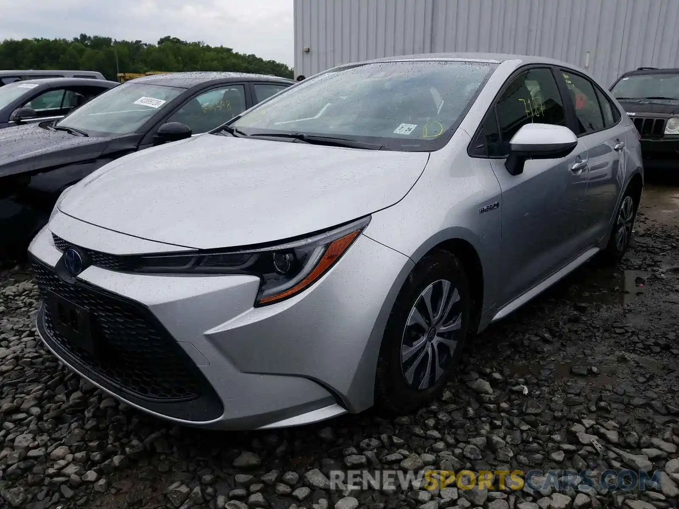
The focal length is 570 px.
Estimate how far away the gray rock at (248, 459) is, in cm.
206.4
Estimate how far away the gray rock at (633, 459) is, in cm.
209.6
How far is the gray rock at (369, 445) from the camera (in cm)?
215.8
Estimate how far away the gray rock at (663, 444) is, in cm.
218.4
